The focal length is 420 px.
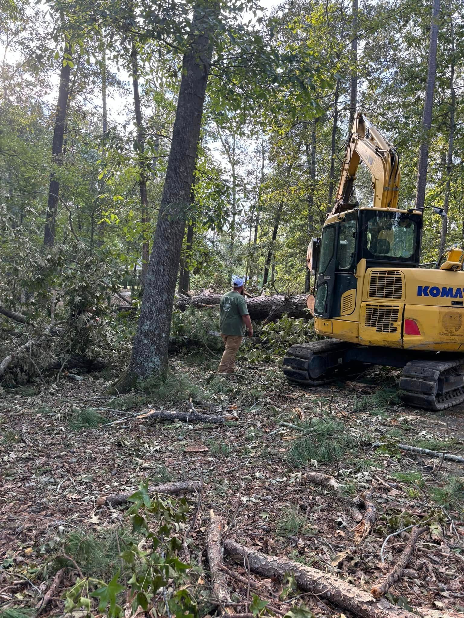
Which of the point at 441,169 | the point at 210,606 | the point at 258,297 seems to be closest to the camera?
the point at 210,606

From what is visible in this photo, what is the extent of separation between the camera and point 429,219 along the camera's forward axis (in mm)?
20125

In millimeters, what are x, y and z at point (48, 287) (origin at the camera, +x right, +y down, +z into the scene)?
(-3367, -391, 7688)

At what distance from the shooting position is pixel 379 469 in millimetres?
4039

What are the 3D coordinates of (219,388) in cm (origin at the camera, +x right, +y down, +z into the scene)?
(-20, 131, 693)

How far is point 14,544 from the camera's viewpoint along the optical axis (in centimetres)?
286

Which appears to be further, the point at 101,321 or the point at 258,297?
the point at 258,297

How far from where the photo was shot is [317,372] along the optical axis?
740 cm

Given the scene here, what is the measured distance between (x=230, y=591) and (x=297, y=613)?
55 centimetres

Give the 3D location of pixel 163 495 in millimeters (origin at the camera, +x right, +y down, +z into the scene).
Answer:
(-442, 1211, 2717)

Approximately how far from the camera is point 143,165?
734 cm

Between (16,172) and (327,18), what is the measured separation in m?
13.4

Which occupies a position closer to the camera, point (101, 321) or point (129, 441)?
point (129, 441)

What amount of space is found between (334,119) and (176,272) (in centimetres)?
1161

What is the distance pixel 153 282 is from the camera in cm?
638

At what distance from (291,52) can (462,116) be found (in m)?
12.8

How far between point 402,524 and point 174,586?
1732mm

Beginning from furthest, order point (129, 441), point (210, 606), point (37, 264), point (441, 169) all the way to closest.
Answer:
point (441, 169), point (37, 264), point (129, 441), point (210, 606)

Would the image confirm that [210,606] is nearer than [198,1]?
Yes

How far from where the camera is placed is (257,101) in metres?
6.47

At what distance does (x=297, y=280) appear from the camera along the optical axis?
2520 centimetres

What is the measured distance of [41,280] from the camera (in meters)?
7.50

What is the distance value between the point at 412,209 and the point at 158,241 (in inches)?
160
